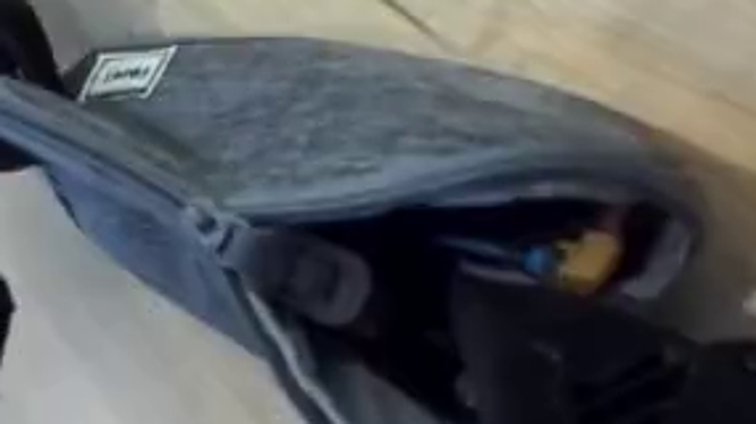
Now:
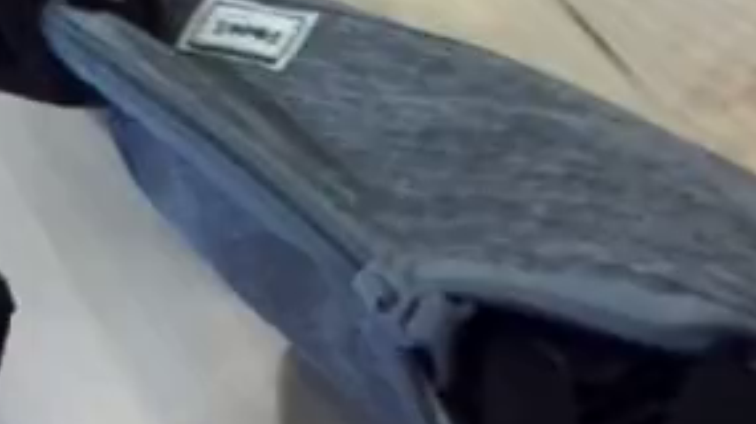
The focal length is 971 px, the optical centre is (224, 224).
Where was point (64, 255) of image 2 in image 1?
[52, 312]
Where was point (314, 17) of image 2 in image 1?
[174, 49]
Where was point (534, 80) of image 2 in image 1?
[323, 49]
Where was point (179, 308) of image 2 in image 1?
[141, 332]
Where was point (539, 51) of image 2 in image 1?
[365, 36]
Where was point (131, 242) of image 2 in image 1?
[98, 286]
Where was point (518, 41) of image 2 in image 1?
[348, 33]
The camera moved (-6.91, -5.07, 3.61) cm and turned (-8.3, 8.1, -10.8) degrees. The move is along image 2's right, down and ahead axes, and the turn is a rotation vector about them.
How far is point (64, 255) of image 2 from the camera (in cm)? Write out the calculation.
Match in image 1: (52, 312)
Lens distortion: small
With the camera's turn undone = (52, 312) rotated by (8.3, -8.1, 10.8) degrees = (-94, 124)
Disparity in x = -94 − 64 = -158 px
Pixels from centre = -94 − 224 = -318 px
Depth = (focal length × move right − pixels from centre × move ahead) / disparity = (971 × (-6.91) − (-318) × 3.61) / (-158) = (-6709.61 − (-1147.98)) / (-158) = -5561.63 / (-158) = 35.2 cm
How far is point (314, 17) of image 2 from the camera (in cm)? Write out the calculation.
Match in image 1: (174, 49)
Lens distortion: small
With the camera's turn undone = (174, 49) rotated by (8.3, -8.1, 10.8) degrees = (80, -125)
Disparity in x = 80 − 314 = -234 px
Pixels from centre = 80 − 224 = -144 px
Depth = (focal length × move right − pixels from centre × move ahead) / disparity = (971 × (-6.91) − (-144) × 3.61) / (-234) = (-6709.61 − (-519.84)) / (-234) = -6189.77 / (-234) = 26.5 cm
